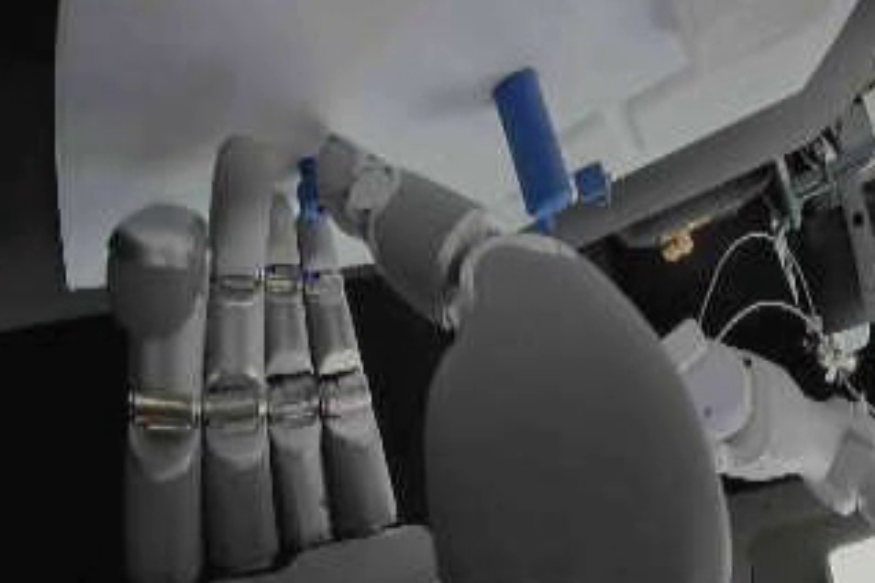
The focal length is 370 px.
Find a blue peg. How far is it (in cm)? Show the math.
Pixel: (529, 141)
Endpoints: (511, 75), (554, 215)
Size in the image = sqrt((554 - 511)^2 + (215 - 75)^2) = 146 px
Physical size: about 4.1 cm
Distance from the camera = focal length * physical size / size in the image = 370 * 4.1 / 146 = 10.4 cm
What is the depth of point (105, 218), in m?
0.115
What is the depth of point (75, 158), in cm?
8.0
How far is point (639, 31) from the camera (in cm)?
11.3
